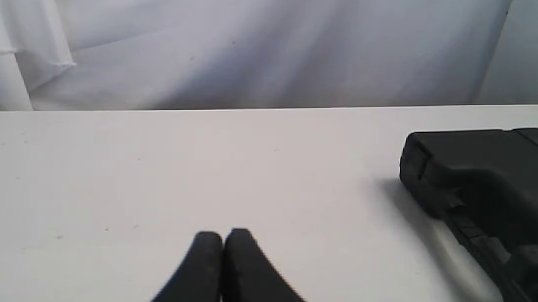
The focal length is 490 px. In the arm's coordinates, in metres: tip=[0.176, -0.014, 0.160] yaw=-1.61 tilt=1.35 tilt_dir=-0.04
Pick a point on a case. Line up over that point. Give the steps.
Case: at (482, 190)
Where the gripper would land: below the image
Error right in the image ≈ 0.221 m
Error up in the image ≈ 0.251 m
Image right, in the arm's axes = (cos(yaw), sin(yaw)) = (cos(-1.61), sin(-1.61)) = (-0.039, -0.999)
Image up, in the arm's axes = (-sin(yaw), cos(yaw)) = (0.999, -0.039)
Move = error right · image right + error up · image up = 0.221 · (-0.039, -0.999) + 0.251 · (0.999, -0.039) = (0.242, -0.231) m
Goal = tip + move = (0.176, -0.014) + (0.242, -0.231) = (0.418, -0.245) m
Distance to move = √(0.242² + (-0.231)²) = 0.335 m
Already lined up (within 0.02 m)? 0.335 ≥ 0.02, so no
